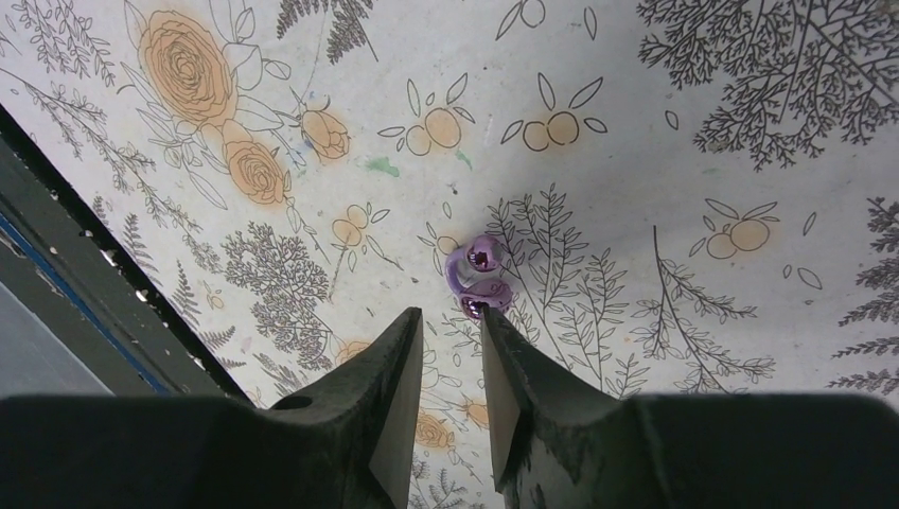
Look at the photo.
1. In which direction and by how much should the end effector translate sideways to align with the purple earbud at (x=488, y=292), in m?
0.013 right
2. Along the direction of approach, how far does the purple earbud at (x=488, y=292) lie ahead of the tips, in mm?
15
